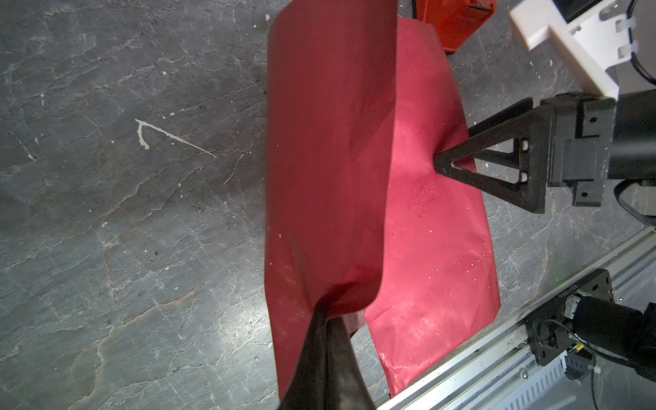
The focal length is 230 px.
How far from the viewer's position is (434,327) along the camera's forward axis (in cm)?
19.0

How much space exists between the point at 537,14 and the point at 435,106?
0.080 metres

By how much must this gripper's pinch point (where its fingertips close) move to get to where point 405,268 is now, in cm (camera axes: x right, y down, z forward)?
(6.5, 0.6, 9.7)

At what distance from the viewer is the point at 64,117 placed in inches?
7.29

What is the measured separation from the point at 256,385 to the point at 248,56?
30.6 centimetres

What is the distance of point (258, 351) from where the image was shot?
227 millimetres

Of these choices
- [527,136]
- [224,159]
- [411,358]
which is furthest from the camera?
[224,159]

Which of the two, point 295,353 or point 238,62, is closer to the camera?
point 295,353

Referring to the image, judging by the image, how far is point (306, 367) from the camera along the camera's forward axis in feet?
0.215

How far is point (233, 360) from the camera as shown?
220mm

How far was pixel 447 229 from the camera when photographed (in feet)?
0.674

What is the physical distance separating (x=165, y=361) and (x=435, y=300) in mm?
242

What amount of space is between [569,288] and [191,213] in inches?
21.98

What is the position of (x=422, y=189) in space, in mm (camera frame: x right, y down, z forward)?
(83, -5, 200)

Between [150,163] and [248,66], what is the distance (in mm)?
125

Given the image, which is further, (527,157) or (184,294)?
(184,294)

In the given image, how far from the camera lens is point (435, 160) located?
0.664ft

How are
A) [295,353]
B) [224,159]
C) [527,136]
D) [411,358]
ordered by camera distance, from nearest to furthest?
1. [295,353]
2. [527,136]
3. [411,358]
4. [224,159]

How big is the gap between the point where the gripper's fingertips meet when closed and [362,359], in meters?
0.209

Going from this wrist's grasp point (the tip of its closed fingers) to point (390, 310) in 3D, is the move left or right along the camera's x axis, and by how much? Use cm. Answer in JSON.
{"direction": "right", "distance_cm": 5.1}

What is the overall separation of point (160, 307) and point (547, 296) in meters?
0.523

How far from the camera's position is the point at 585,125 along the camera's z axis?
142mm

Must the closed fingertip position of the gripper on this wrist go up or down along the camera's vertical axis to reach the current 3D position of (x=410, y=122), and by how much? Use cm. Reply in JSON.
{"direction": "up", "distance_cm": 10.8}

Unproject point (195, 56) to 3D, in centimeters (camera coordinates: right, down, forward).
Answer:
(-12.4, -12.1, 21.4)

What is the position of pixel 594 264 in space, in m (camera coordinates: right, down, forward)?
(0.466, 0.115, 0.399)

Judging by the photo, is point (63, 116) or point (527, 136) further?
point (63, 116)

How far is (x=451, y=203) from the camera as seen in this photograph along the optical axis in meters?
0.209
